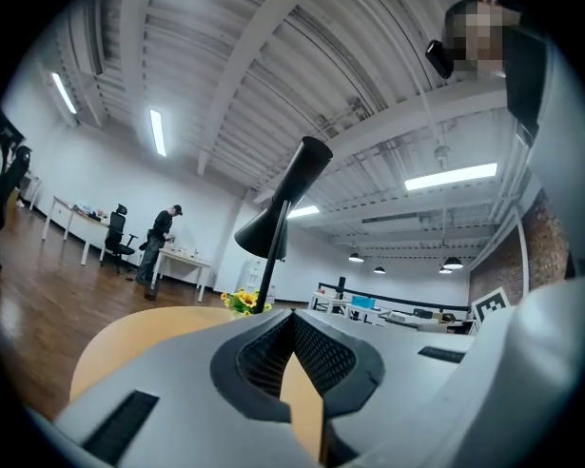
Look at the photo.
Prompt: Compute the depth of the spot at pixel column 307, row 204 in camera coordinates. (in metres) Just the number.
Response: 3.9

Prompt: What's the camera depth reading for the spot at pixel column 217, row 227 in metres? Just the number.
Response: 3.4

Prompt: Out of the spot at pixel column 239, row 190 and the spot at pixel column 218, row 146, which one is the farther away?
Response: spot at pixel column 239, row 190

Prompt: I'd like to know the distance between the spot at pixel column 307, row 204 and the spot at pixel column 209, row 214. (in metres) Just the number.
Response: 2.6

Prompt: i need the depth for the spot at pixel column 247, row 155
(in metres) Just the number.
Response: 2.6

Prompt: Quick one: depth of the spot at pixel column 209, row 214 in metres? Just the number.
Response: 3.3

